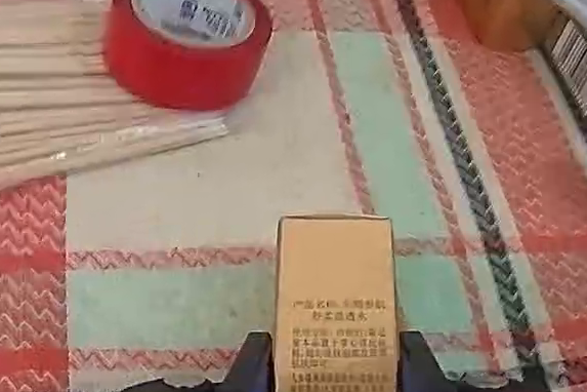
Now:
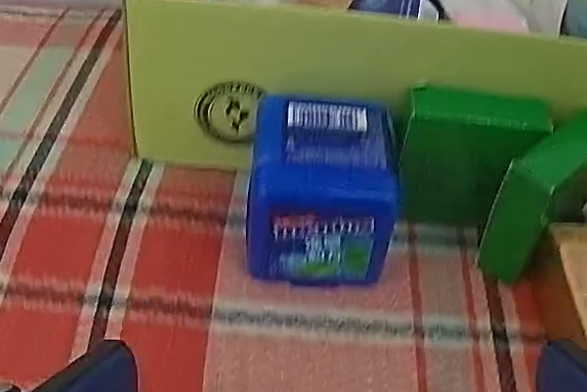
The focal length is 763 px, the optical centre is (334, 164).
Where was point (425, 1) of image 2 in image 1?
out of view
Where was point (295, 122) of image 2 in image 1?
out of view
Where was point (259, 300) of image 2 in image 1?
out of view
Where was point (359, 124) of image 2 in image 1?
out of view
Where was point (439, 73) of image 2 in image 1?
out of view
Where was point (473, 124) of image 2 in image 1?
out of view
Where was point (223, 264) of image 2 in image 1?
out of view
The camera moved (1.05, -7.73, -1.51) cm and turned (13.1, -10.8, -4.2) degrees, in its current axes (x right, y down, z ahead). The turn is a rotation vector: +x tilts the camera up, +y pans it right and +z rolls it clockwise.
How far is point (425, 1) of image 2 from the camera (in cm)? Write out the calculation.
Match in image 1: out of view, so can't triangulate
Depth by eye ≈ 36.5 cm
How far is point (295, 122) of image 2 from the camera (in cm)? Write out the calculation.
Match in image 1: out of view, so can't triangulate
Depth by eye ≈ 29.2 cm
